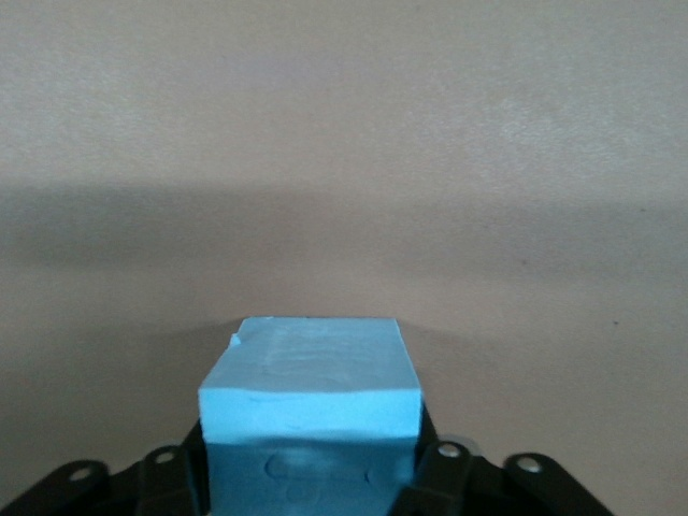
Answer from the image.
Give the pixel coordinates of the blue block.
<310, 378>

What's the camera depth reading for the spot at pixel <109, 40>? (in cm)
About 14.6 centimeters

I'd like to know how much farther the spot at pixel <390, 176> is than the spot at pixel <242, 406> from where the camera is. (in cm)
About 4.5 centimeters

